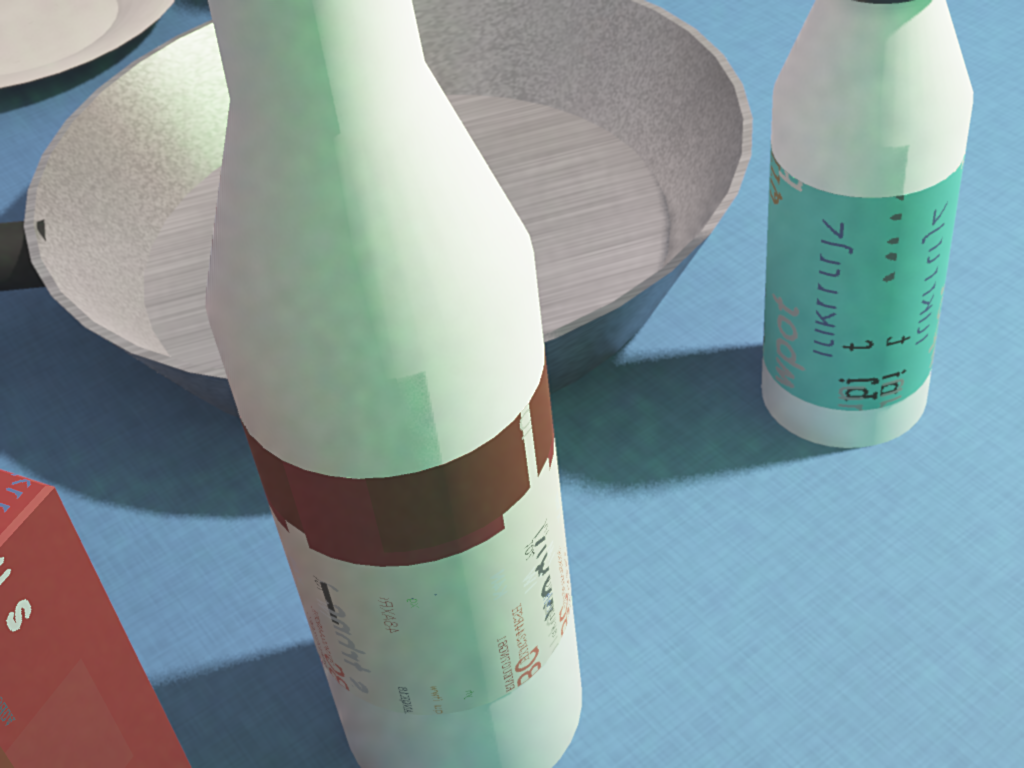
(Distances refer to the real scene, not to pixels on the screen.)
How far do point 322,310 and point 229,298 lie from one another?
20mm

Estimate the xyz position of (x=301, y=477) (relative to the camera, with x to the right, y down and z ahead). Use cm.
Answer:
(-3.8, 1.7, 24.6)

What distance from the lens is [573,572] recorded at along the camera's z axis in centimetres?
36.6

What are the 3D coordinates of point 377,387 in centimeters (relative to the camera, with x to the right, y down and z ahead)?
(-2.2, 0.1, 22.5)

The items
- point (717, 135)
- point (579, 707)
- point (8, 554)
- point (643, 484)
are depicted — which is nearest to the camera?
point (8, 554)

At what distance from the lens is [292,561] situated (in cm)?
27.6

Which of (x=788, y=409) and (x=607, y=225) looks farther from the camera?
(x=607, y=225)

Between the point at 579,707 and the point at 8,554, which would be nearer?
the point at 8,554

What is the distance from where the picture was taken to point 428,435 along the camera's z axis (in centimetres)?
23.5

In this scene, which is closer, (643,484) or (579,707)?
(579,707)

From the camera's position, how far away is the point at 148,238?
1.603 ft

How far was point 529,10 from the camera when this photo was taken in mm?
527

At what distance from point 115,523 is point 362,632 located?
0.489 ft

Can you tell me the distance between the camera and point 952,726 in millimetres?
322

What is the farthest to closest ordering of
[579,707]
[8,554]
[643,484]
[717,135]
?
[717,135] → [643,484] → [579,707] → [8,554]

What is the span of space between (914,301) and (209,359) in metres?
0.221

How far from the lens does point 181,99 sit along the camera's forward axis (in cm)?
51.4

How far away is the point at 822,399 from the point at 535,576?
0.135m

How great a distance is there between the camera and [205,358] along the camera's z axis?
1.444 ft

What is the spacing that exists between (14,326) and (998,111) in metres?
0.365

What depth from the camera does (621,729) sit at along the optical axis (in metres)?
0.330

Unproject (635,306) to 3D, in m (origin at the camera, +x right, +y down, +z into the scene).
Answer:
(0.036, -0.022, 0.390)

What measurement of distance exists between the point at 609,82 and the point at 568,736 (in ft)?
0.896
